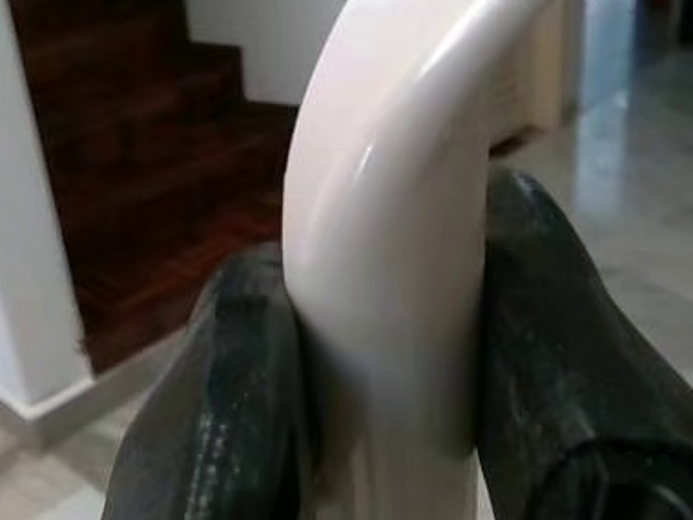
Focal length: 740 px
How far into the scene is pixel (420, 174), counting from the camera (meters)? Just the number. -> 0.063
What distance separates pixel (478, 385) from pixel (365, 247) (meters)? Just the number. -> 0.022
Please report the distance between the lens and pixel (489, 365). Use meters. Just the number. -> 0.074
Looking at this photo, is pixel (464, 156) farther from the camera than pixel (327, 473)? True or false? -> false
